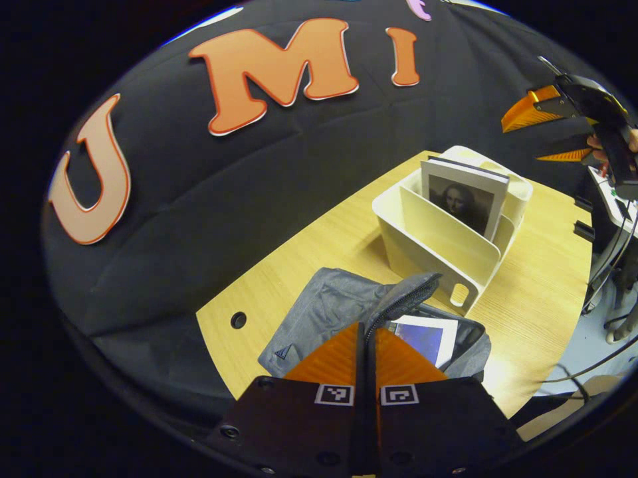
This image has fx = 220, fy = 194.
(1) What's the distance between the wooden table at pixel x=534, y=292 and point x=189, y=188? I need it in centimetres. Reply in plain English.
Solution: The distance from the wooden table at pixel x=534, y=292 to point x=189, y=188 is 80.0 centimetres.
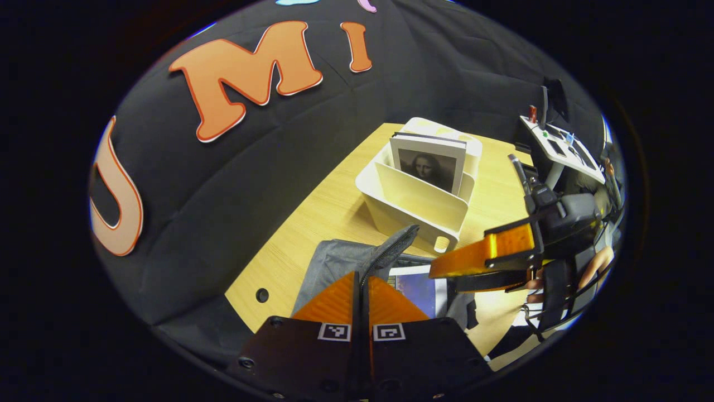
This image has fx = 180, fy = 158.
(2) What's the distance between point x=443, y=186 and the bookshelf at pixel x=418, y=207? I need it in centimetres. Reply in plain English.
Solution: The distance from point x=443, y=186 to the bookshelf at pixel x=418, y=207 is 9.3 centimetres.
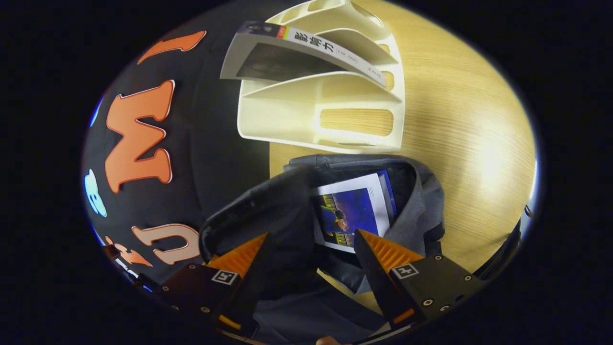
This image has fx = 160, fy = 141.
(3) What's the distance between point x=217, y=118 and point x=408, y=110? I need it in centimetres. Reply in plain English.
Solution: The distance from point x=217, y=118 to point x=408, y=110 is 53.0 centimetres.
